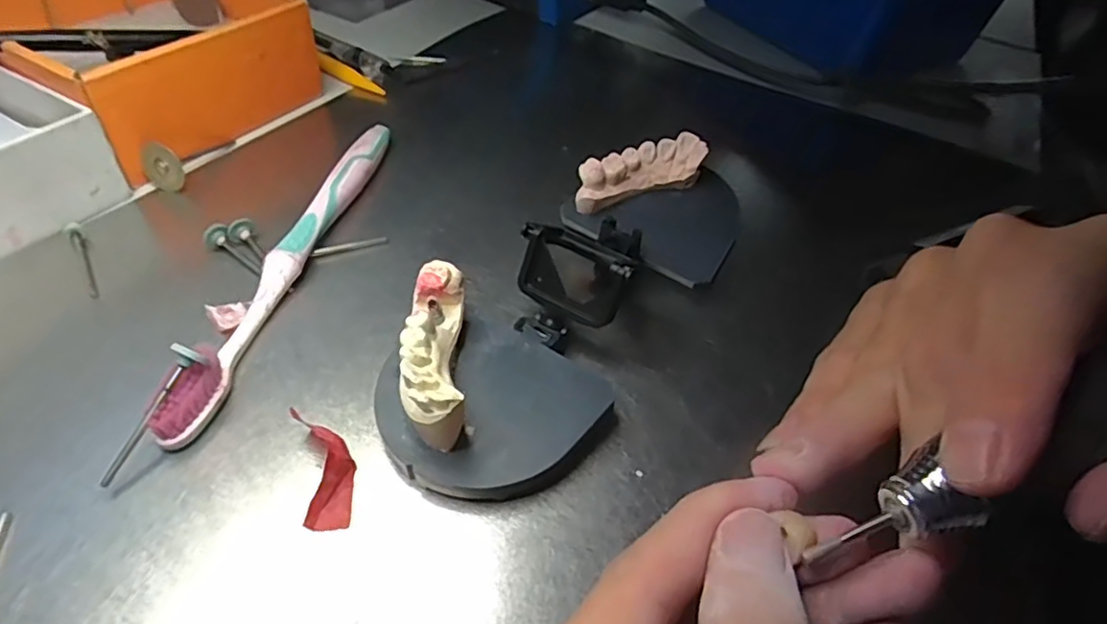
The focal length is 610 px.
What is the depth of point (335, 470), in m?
0.175
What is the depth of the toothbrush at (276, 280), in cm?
24.1
